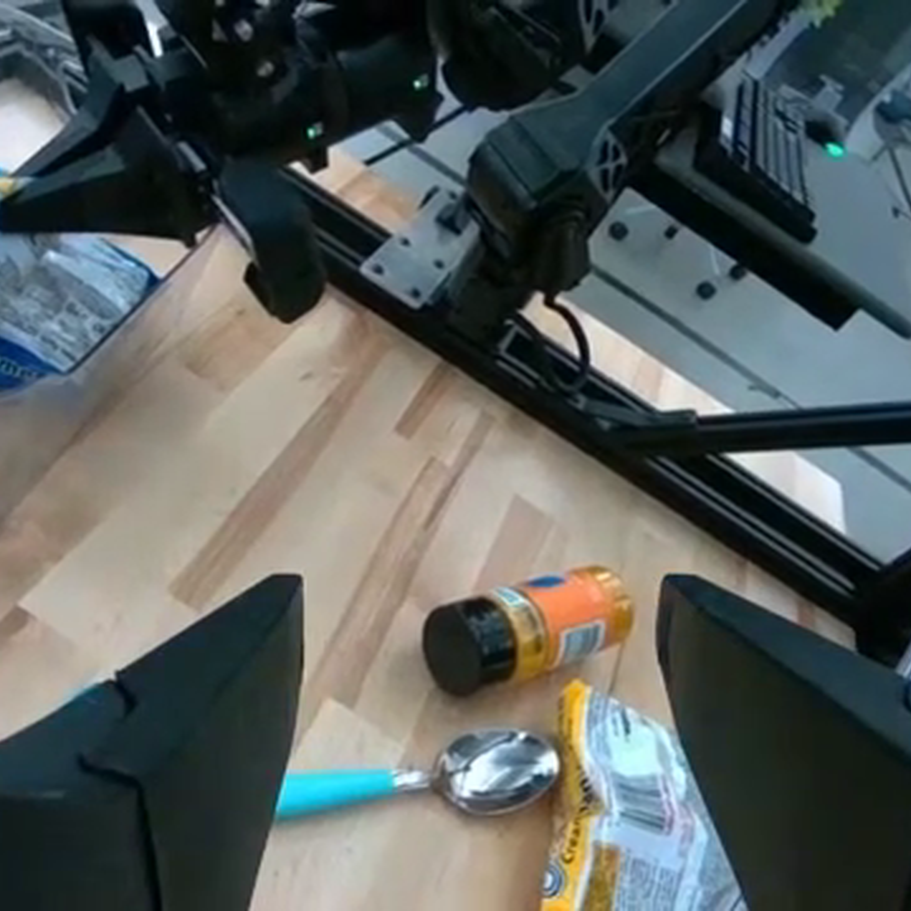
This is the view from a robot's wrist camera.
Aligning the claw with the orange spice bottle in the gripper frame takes 3.1 cm to the right and 15.1 cm down.
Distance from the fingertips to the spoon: 28.3 cm.
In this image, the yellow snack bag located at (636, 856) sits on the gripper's right.
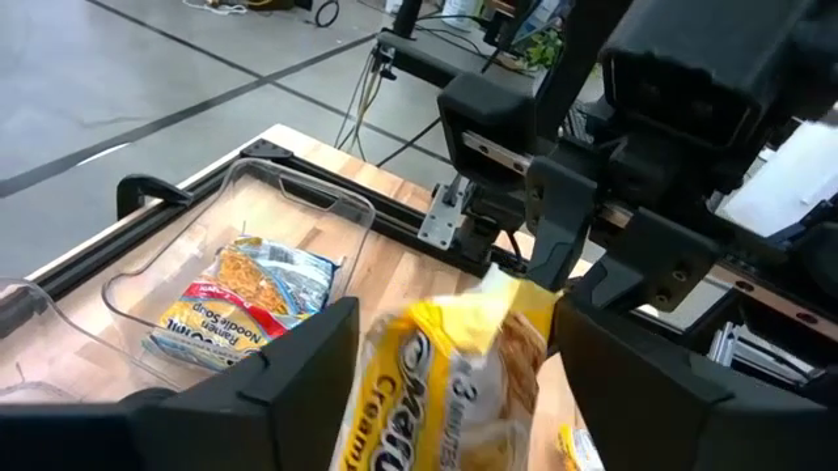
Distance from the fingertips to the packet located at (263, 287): 33.9 cm.
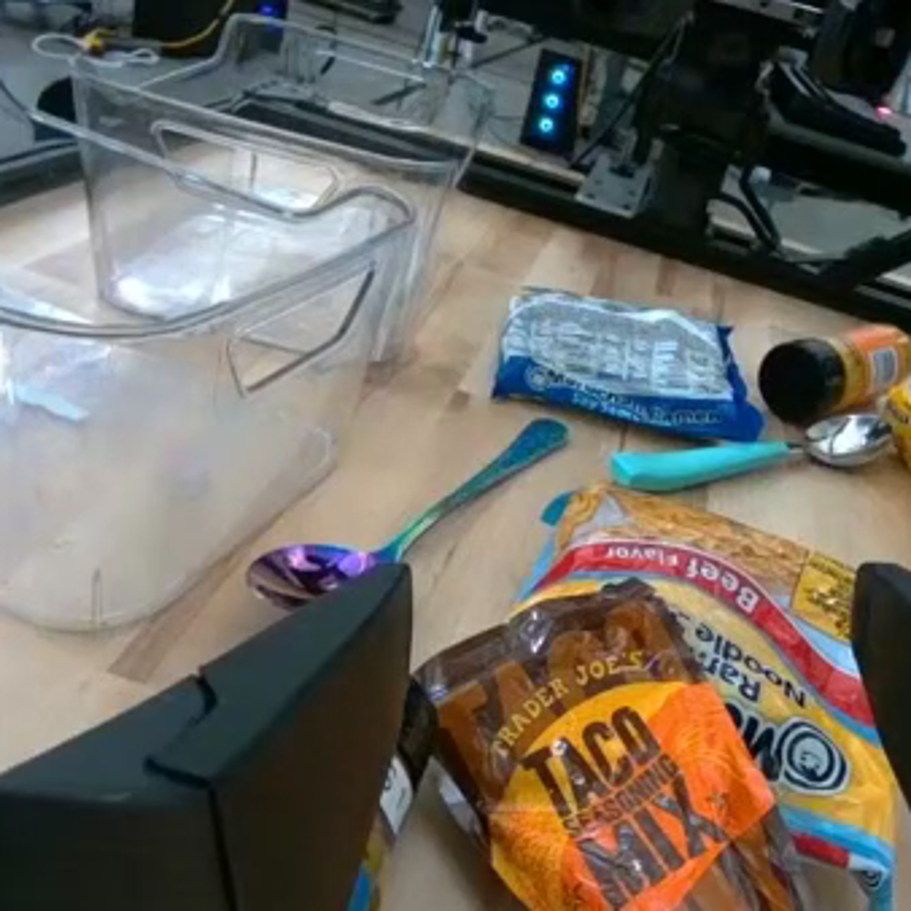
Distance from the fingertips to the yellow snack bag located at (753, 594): 18.0 cm.
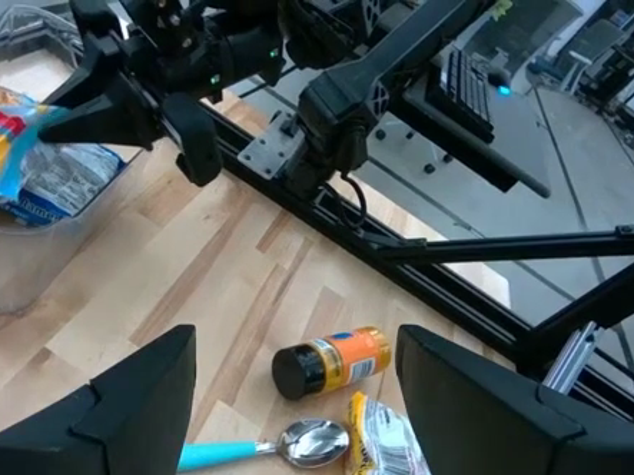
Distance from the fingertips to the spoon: 28.5 cm.
